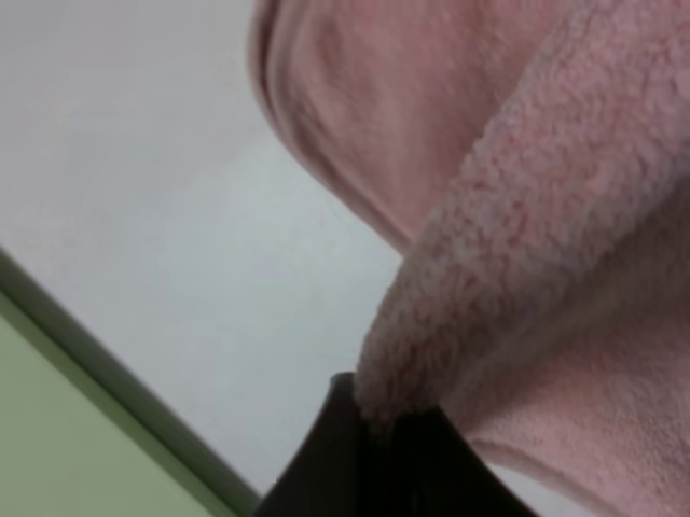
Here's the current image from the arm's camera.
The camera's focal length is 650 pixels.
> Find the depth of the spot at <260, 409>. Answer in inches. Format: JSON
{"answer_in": 9.0}
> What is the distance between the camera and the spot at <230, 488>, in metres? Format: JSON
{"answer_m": 0.245}
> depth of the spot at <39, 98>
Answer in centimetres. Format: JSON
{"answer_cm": 21.3}
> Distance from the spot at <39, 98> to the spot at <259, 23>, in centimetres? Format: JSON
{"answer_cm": 8.2}
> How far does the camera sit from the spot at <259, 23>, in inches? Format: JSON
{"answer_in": 7.1}
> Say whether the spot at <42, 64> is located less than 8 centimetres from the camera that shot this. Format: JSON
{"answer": false}
